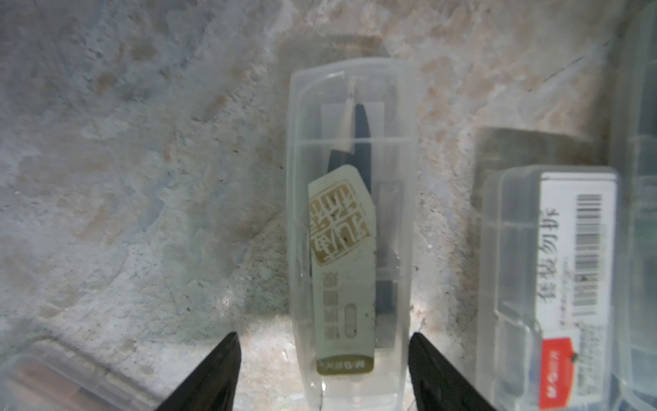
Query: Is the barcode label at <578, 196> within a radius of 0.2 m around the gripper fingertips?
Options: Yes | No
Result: Yes
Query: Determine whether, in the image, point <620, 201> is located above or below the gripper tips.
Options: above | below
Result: above
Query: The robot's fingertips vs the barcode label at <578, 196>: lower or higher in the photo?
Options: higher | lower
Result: lower
